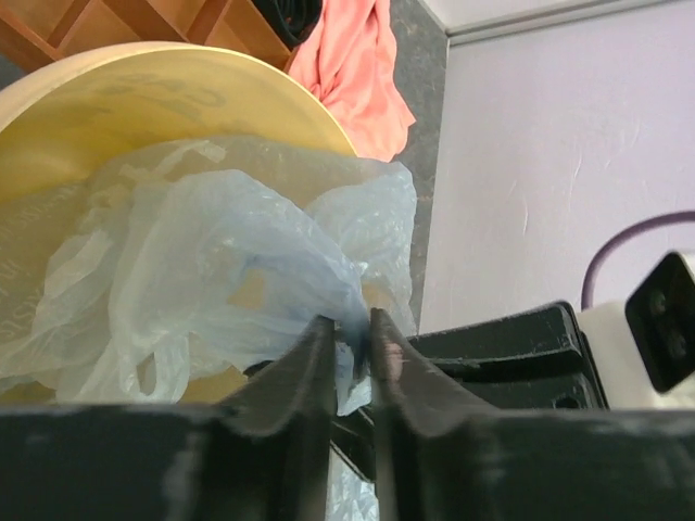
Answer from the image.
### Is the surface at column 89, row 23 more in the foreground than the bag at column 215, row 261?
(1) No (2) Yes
(1)

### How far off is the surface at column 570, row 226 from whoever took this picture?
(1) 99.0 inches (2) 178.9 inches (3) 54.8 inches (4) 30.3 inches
(4)

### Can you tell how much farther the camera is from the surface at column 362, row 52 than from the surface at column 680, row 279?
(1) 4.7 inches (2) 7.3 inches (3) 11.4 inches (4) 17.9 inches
(4)

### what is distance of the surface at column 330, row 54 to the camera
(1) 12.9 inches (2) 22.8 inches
(2)

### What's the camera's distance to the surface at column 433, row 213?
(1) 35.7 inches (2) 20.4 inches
(1)

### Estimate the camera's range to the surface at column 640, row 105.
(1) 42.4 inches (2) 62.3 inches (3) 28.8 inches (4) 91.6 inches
(3)

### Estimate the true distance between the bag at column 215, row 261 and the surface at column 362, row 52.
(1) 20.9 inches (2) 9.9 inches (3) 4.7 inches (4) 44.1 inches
(1)

